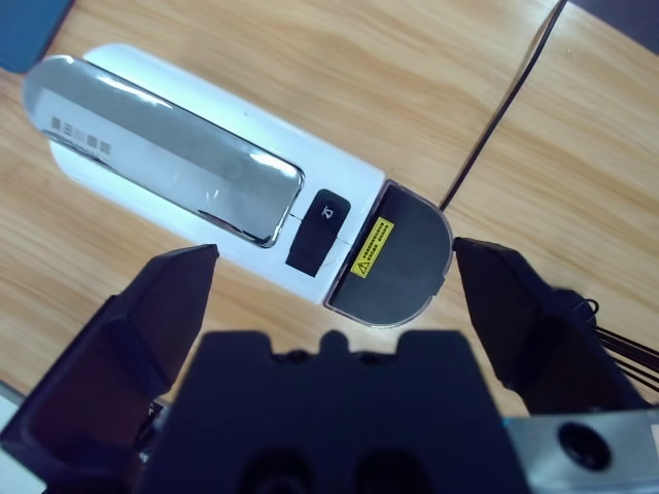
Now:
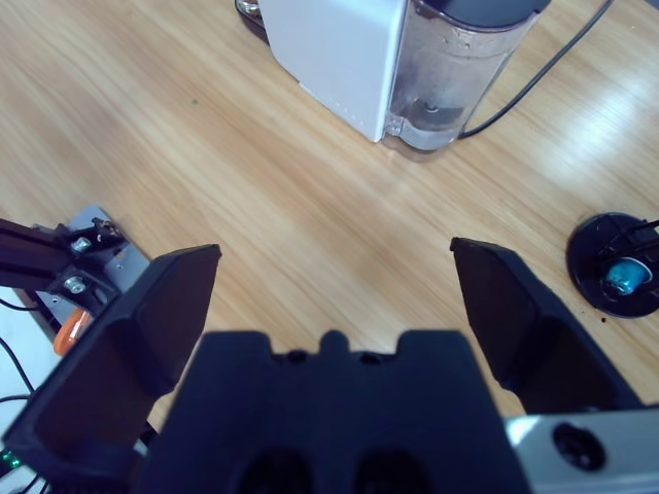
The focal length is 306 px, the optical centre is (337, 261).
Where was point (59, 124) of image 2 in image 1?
[49, 316]
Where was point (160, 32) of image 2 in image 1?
[89, 200]
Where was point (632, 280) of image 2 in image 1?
hidden
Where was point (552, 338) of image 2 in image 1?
on the gripper
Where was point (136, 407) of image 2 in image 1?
on the gripper
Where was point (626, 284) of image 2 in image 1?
hidden
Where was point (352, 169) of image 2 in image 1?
hidden
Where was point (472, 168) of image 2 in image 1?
hidden
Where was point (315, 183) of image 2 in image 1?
[290, 320]
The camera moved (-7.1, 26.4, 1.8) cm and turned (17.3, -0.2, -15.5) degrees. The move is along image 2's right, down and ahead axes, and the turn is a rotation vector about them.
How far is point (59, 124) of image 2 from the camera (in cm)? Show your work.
Match in image 1: (49, 316)
Lens distortion: too large to triangulate
Estimated depth: about 37.9 cm
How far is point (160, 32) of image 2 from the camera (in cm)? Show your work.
Match in image 1: (89, 200)
Lens distortion: small
With the camera's turn undone = (89, 200) rotated by (-17.3, 0.2, 15.5) degrees = (114, 231)
Shift in y = 231 - 32 = 199 px
Pixels from centre = 231 - 261 = -30 px
Depth = (focal length * move down - pixels from centre * move ahead) / shift = (306 * 26.4 - (-30) * 1.8) / 199 = (8078.4 - (-54)) / 199 = 8132.4 / 199 = 40.9 cm
